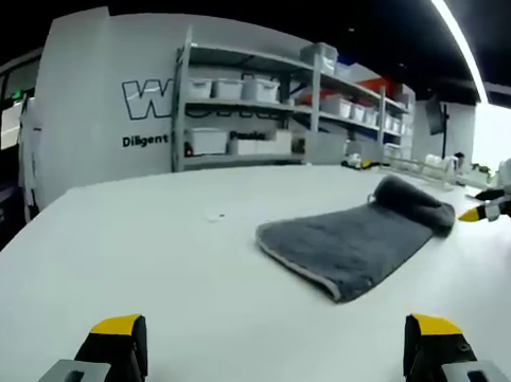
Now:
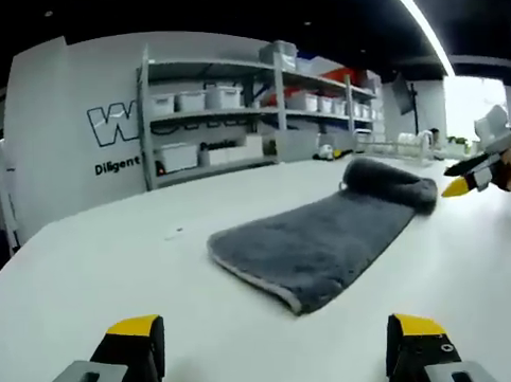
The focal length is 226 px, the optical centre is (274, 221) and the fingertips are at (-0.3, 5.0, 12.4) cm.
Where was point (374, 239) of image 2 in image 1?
[398, 250]
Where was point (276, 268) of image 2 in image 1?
[321, 263]
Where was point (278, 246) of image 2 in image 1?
[319, 244]
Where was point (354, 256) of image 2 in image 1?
[381, 262]
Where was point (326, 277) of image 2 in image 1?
[360, 275]
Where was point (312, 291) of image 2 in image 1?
[349, 285]
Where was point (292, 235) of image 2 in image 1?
[331, 237]
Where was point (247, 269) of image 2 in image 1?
[294, 260]
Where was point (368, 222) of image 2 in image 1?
[392, 235]
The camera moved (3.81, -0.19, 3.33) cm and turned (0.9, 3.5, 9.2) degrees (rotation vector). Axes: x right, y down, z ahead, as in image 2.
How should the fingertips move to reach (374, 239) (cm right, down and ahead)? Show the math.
Match in image 1: (398, 250)
Lens distortion: too large to triangulate
Depth ≈ 24.5 cm
Right of the camera ≈ 11.8 cm
Down from the camera ≈ 2.2 cm
Offset = (right, down, depth) − fingertips = (11.8, 2.2, 24.5) − (-0.3, 5.0, 12.4) = (12.1, -2.8, 12.1) cm
Would closing now pinch that exact spot? no
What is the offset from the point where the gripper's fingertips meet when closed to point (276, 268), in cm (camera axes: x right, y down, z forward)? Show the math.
Match in image 1: (321, 263)
Lens distortion: small
Corrected for the turn = (321, 263) rotated by (-0.9, -3.5, -9.2) degrees = (313, 259)
Parallax in x = 313 − 276 = 37 px
Pixels from centre = 313 − 274 = 39 px
Depth = (focal length × move right − pixels from centre × move ahead) / parallax = (226 × 3.81 − 39 × 3.33) / 37 = (861.06 − 129.87) / 37 = 731.19 / 37 = 19.8 cm
Right of the camera = (x − centre x) × depth / focal length = (276 − 274) × 19.8 / 226 = 0.2 cm
Down from the camera = (y − centre y) × depth / focal length = (268 − 221) × 19.8 / 226 = 4.1 cm
Offset = (right, down, depth) − fingertips = (0.2, 4.1, 19.8) − (-0.3, 5.0, 12.4) = (0.5, -0.9, 7.4) cm
Would closing now pinch that exact spot? no
